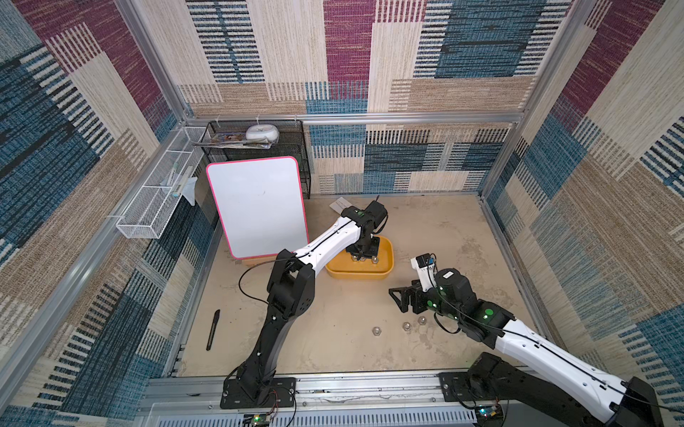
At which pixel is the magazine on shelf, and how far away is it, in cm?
(229, 139), 93.4 cm
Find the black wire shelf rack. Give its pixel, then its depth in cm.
(292, 132), 97.1 cm
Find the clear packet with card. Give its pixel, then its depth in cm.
(338, 206), 118.0 cm
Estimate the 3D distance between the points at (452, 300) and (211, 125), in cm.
93.3
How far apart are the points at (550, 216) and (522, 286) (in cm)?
28.4
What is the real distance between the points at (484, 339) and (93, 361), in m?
0.85
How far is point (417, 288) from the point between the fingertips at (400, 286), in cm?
10.5
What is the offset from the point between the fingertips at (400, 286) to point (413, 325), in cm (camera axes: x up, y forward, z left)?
-14.2, 7.6, -5.5
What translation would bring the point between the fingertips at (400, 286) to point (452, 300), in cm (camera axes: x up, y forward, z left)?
1.5, -19.0, -7.8
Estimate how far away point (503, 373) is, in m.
0.63
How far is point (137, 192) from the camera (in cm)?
70.2
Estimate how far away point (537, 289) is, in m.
0.94
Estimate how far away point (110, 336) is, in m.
0.65
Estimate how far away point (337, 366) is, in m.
0.79
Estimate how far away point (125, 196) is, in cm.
69.1
